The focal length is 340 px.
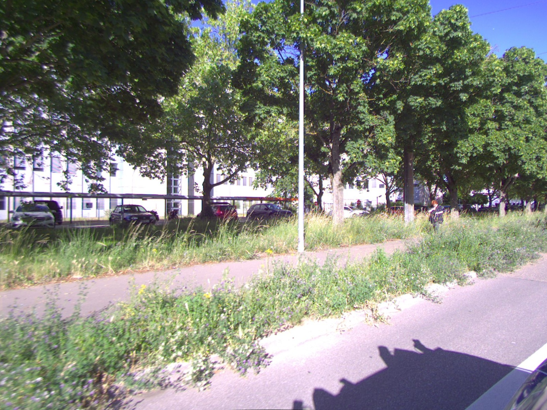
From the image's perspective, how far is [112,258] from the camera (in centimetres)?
715

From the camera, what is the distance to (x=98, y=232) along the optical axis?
16.0 metres

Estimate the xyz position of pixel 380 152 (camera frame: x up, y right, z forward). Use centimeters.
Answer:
(196, 413, 1306)

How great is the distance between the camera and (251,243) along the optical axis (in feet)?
29.3

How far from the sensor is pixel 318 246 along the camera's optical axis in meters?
9.74

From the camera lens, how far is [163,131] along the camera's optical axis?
65.5 feet

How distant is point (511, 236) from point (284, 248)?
5891mm

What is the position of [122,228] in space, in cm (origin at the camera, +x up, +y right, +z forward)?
(-116, -776, 1741)

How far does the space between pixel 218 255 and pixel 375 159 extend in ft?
19.9

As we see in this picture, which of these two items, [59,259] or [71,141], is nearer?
[59,259]

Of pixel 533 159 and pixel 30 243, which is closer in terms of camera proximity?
pixel 30 243

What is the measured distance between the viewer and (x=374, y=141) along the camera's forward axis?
11.5m

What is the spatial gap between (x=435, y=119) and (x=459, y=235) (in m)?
5.75

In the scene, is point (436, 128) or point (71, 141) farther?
point (436, 128)

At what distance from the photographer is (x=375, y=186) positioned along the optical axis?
7438 centimetres

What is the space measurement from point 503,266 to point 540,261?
77.1 inches

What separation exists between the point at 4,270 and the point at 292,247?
6.48 meters

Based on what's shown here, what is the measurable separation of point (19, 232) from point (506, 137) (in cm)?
2281

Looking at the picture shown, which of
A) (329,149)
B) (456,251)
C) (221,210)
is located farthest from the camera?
(221,210)

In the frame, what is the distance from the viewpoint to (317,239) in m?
10.7

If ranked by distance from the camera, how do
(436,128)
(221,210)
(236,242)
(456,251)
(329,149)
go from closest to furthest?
(456,251) < (236,242) < (329,149) < (436,128) < (221,210)

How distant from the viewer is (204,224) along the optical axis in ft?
65.4

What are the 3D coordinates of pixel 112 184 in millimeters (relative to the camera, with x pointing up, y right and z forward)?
(2698, -22290, 46859)
